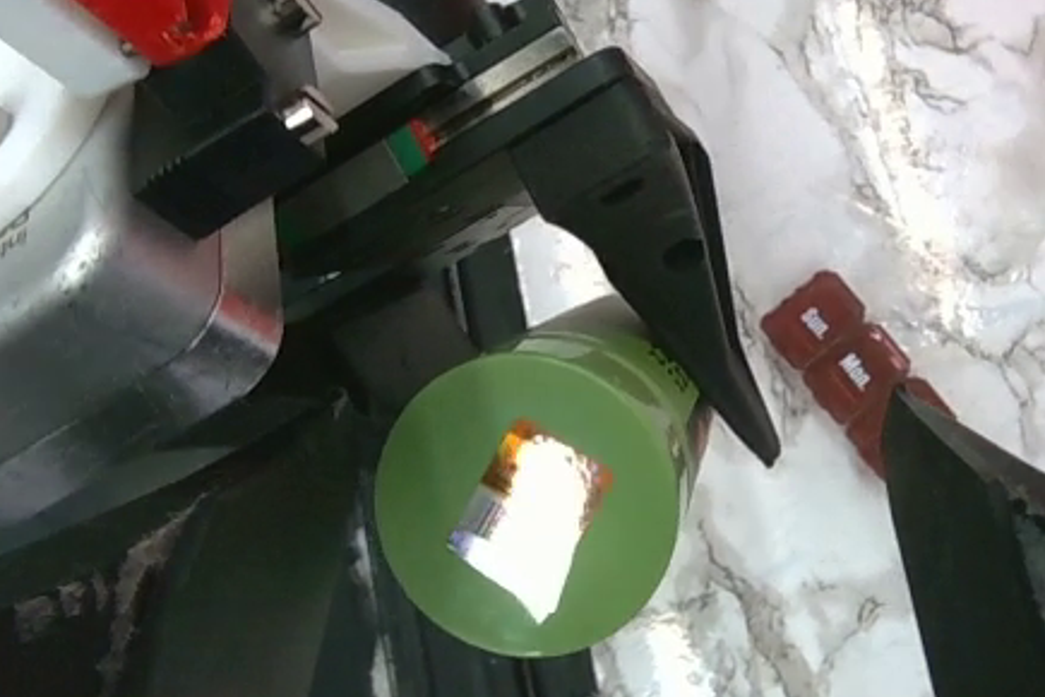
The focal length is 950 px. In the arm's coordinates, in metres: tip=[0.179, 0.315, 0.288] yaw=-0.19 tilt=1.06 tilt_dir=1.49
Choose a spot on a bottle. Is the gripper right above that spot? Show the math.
Bottle: at (541, 465)
Where the gripper would land: (618, 420)
Gap right in the picture ≈ -0.012 m
Gap up in the picture ≈ -0.007 m
Picture right, in the arm's axes = (cos(yaw), sin(yaw)) = (cos(-0.19), sin(-0.19)) = (0.982, -0.189)
Picture up, in the arm's axes = (-sin(yaw), cos(yaw)) = (0.189, 0.982)
Move = gap right × picture right + gap up × picture up = -0.012 × (0.982, -0.189) + (-0.007) × (0.189, 0.982) = (-0.013, -0.005) m
Target = tip + move = (0.179, 0.315) + (-0.013, -0.005) = (0.166, 0.310) m
Length of the move = √((-0.013)² + (-0.005)²) = 0.014 m
Lined up (within 0.02 m)? 0.014 < 0.02, so yes
